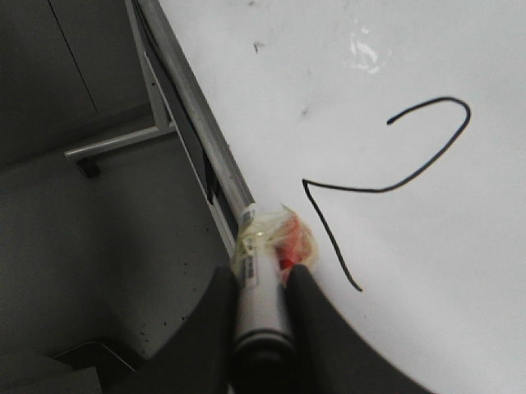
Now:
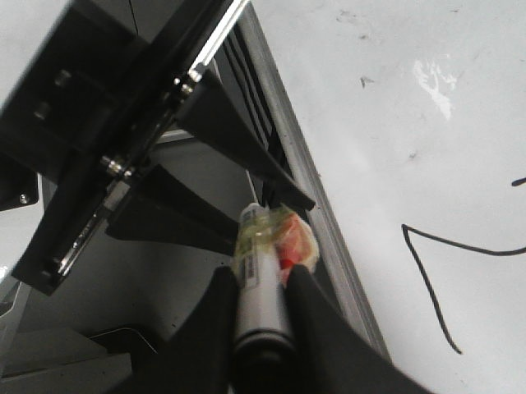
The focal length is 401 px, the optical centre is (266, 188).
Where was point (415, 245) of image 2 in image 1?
[314, 197]
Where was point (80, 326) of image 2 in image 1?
[43, 348]
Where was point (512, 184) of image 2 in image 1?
[387, 123]
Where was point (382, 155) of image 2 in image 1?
[279, 115]
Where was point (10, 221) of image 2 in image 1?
out of view
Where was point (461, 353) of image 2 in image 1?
[362, 290]
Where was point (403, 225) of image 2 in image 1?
[303, 180]
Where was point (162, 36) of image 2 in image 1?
moved
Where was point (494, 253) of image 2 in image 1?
[378, 191]
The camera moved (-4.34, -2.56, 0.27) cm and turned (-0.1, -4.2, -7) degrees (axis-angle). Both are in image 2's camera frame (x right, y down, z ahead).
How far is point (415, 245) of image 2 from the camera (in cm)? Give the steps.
Match in image 1: (314, 197)
Lens distortion: small
With the camera's turn undone = (314, 197) rotated by (0.1, 4.2, 7) degrees = (343, 204)
Shift in x = 343 - 415 = -72 px
Pixels from centre = 343 - 266 = 77 px
Depth = (focal length × move right - pixels from centre × move ahead) / shift = (401 × (-4.34) - 77 × 0.27) / (-72) = (-1740.34 - 20.79) / (-72) = -1761.13 / (-72) = 24.5 cm
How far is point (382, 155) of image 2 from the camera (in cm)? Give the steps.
Match in image 1: (279, 115)
Lens distortion: small
With the camera's turn undone = (279, 115) rotated by (0.1, 4.2, 7) degrees = (317, 118)
Shift in x = 317 - 382 = -65 px
Pixels from centre = 317 - 266 = 51 px
Depth = (focal length × move right - pixels from centre × move ahead) / shift = (401 × (-4.34) - 51 × 0.27) / (-65) = (-1740.34 - 13.77) / (-65) = -1754.11 / (-65) = 27.0 cm
